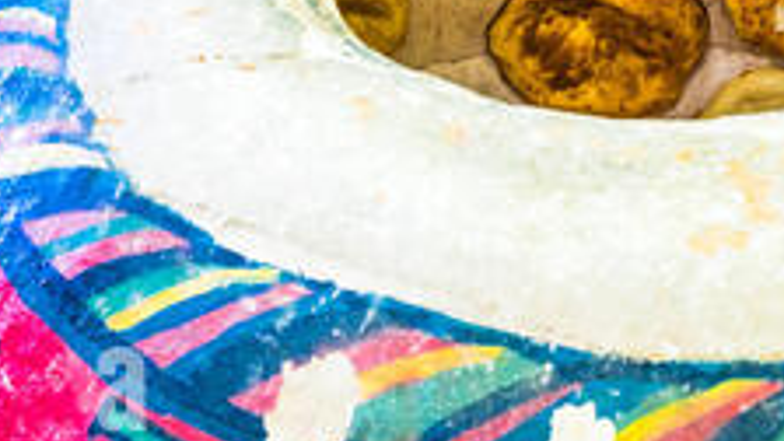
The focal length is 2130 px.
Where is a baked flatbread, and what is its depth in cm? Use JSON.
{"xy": [600, 43], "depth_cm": 216.7}
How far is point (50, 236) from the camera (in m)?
1.489
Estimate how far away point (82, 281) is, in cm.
146.5
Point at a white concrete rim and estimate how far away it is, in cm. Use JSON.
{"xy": [649, 194], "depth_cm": 147.3}
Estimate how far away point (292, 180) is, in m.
1.486
